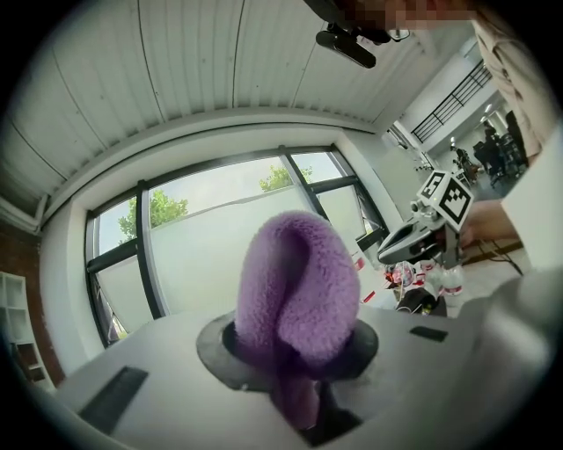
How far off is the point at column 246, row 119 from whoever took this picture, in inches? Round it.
Roughly 23 in.

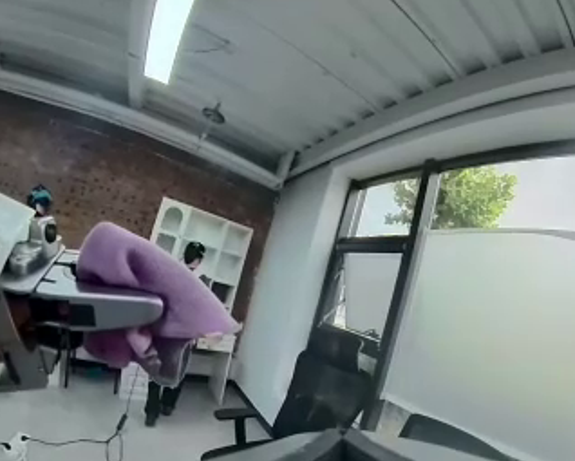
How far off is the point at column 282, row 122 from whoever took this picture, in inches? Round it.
Roughly 110 in.

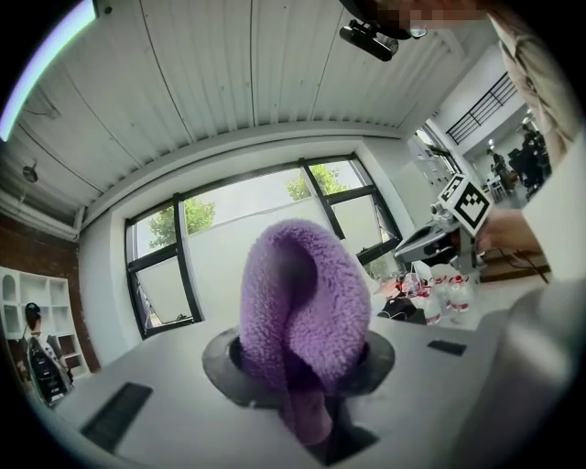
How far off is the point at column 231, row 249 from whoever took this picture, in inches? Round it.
Roughly 57 in.

